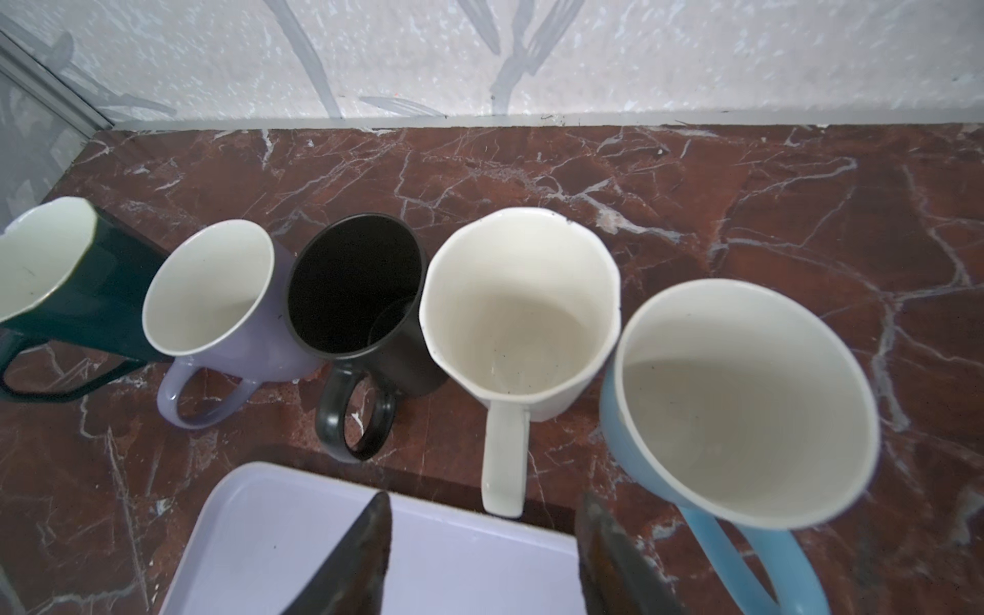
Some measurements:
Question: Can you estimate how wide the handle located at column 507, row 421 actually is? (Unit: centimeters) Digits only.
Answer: 1.7

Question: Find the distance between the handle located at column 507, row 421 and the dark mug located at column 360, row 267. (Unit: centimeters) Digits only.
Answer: 14.2

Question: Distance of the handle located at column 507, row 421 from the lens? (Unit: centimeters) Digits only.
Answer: 13.7

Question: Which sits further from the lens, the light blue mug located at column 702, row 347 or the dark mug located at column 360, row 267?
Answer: dark mug

